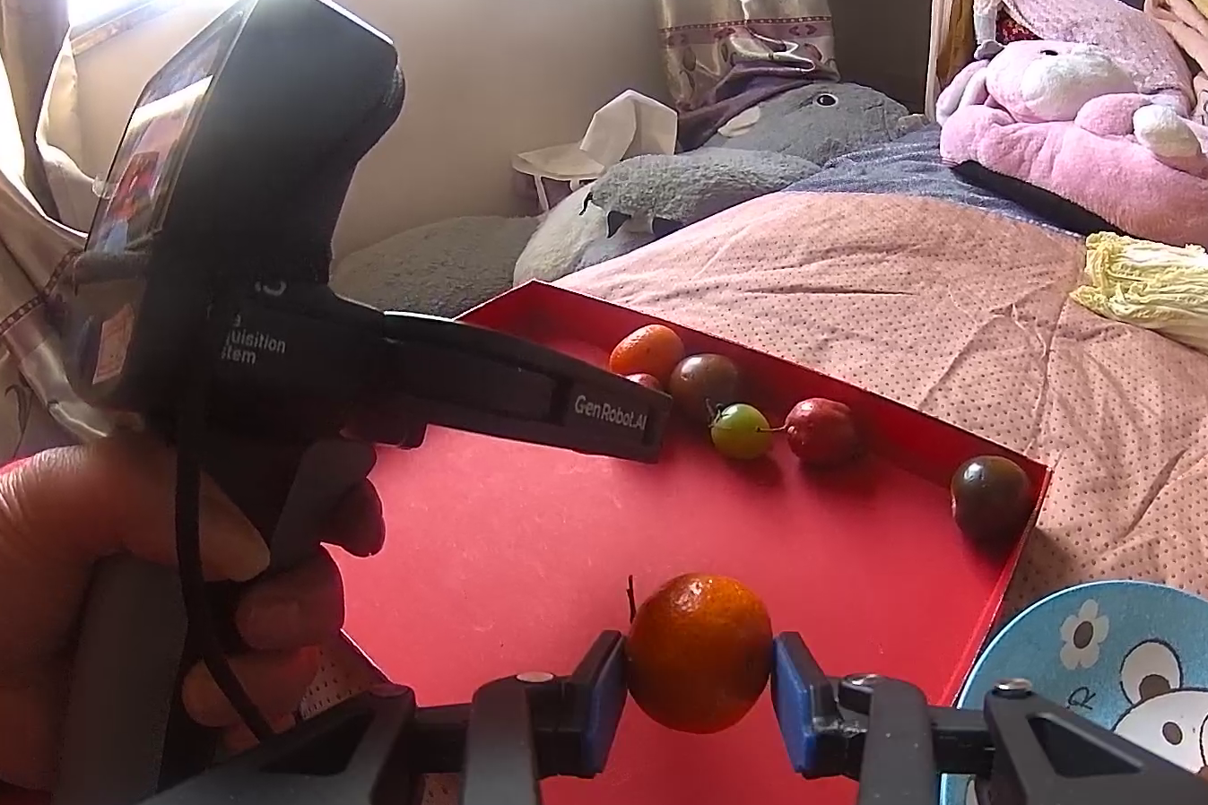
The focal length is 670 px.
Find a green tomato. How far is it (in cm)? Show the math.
Pixel: (738, 432)
Opposite edges: (710, 431), (770, 431)
Size in the image = 770 - 710 = 60 px
Physical size ≈ 2.8 cm
Distance from the camera = focal length · physical size / size in the image = 670 · 2.8 / 60 = 31.3 cm
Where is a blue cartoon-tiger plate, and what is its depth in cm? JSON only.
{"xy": [1151, 663], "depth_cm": 22.3}
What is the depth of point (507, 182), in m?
1.28
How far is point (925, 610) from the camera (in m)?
0.26
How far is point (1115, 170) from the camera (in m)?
0.45
